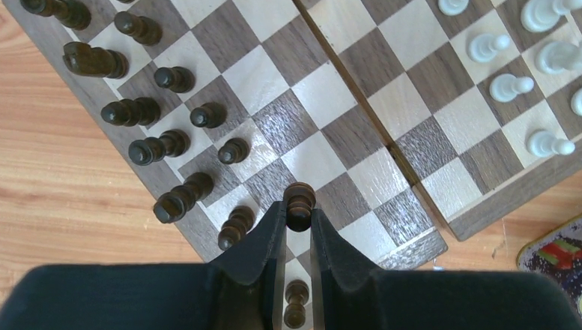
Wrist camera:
(1) Of pixel (155, 314) and pixel (277, 52), which sits deeper in the scene?
Solution: pixel (277, 52)
(2) Please give distance of pixel (58, 121) from pixel (277, 52). (Unit: centimeters)
Solution: 16.8 cm
(3) Does the camera see pixel (524, 168) at a greater distance than pixel (245, 257)? True or false?
Solution: true
(4) please estimate depth for pixel (58, 121)
(Unit: centimeters)
Solution: 23.5 cm
(5) Pixel (372, 118) — depth? (Unit: centimeters)
Solution: 19.9 cm
